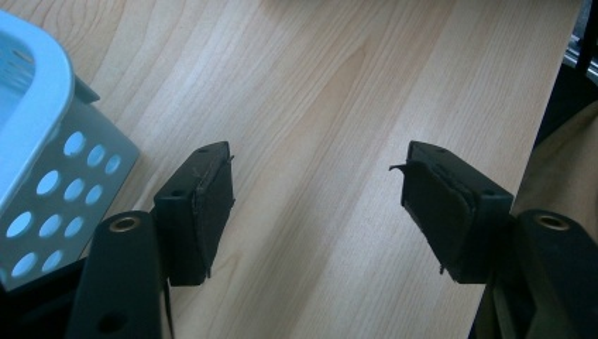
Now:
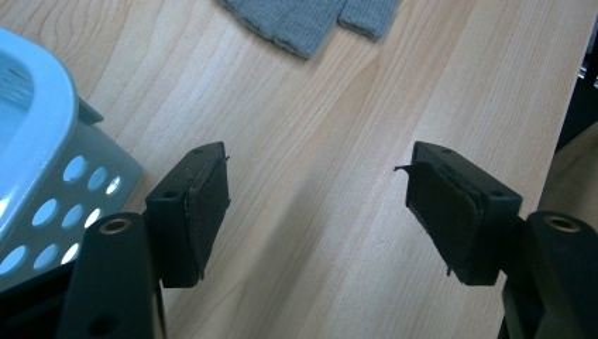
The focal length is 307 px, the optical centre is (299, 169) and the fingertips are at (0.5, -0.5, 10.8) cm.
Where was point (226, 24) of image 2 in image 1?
[218, 14]
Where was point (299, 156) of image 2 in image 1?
[288, 138]
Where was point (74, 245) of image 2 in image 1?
[76, 217]
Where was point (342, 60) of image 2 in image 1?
[329, 47]
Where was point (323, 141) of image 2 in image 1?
[311, 125]
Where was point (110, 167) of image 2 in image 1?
[108, 146]
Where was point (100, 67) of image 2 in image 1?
[100, 56]
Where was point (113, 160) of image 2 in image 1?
[111, 139]
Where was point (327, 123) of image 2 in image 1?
[315, 107]
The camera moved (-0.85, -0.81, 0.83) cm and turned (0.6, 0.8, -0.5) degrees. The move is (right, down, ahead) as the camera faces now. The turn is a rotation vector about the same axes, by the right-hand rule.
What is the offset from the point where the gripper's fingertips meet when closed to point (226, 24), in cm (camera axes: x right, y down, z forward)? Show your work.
In image 1: (218, 14)
Lens distortion: small
With the camera's turn undone = (218, 14) rotated by (-0.6, -0.8, 0.5) degrees = (215, 17)
Parallax in x = 215 - 226 = -11 px
Pixels from centre = 215 - 299 = -84 px
Depth = (focal length * move right - pixels from centre * move ahead) / parallax = (307 * (-0.85) - (-84) * 0.83) / (-11) = (-260.95 - (-69.72)) / (-11) = -191.23 / (-11) = 17.4 cm
Right of the camera = (x - centre x) * depth / focal length = (226 - 299) * 17.4 / 307 = -4.1 cm
Down from the camera = (y - centre y) * depth / focal length = (24 - 169) * 17.4 / 307 = -8.2 cm
Offset = (right, down, depth) - fingertips = (-4.1, -8.2, 17.4) - (0.5, -0.5, 10.8) = (-4.6, -7.7, 6.6) cm
Would closing now pinch that exact spot? no
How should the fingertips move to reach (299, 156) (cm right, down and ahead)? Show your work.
In image 1: (288, 138)
Lens distortion: small
With the camera's turn undone = (288, 138) rotated by (-0.6, -0.8, 0.5) degrees = (284, 141)
Parallax in x = 284 - 299 = -15 px
Pixels from centre = 284 - 299 = -15 px
Depth = (focal length * move right - pixels from centre * move ahead) / parallax = (307 * (-0.85) - (-15) * 0.83) / (-15) = (-260.95 - (-12.45)) / (-15) = -248.5 / (-15) = 16.6 cm
Right of the camera = (x - centre x) * depth / focal length = (299 - 299) * 16.6 / 307 = 0.0 cm
Down from the camera = (y - centre y) * depth / focal length = (156 - 169) * 16.6 / 307 = -0.7 cm
Offset = (right, down, depth) - fingertips = (0.0, -0.7, 16.6) - (0.5, -0.5, 10.8) = (-0.5, -0.2, 5.8) cm
Would closing now pinch that exact spot? no
